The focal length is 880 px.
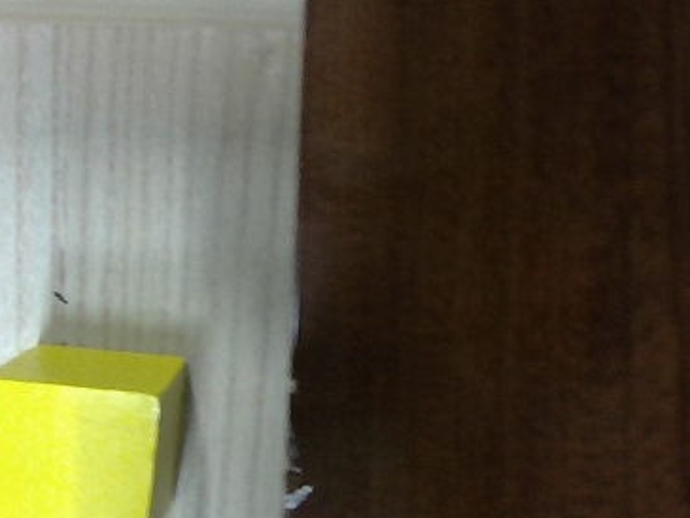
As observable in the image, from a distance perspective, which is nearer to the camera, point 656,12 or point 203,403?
point 656,12

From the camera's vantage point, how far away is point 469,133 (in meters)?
0.194

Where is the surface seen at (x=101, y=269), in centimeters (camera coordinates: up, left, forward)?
(-0.3, 7.8, 27.5)

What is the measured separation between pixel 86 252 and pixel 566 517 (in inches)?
6.40

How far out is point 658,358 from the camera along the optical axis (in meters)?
0.203

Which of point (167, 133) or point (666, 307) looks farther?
point (167, 133)

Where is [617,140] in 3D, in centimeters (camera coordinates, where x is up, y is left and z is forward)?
(2.6, -5.9, 19.8)

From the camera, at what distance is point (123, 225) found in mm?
274

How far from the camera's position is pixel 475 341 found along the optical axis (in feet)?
0.652

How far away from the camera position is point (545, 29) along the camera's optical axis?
0.194 metres

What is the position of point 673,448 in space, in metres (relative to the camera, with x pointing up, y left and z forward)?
(-0.044, -0.075, 0.205)

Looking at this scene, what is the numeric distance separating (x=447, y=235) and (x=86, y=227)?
0.427 feet

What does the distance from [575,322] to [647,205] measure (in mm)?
30

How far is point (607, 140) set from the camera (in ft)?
0.647

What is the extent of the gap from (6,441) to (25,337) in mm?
51

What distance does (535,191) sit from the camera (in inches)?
7.75

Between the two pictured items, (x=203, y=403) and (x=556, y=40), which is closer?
(x=556, y=40)

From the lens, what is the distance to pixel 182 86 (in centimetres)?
27.1

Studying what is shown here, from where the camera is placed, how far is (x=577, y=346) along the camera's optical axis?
0.201m

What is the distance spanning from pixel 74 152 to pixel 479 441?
0.154 meters

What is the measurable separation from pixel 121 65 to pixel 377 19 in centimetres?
11.0
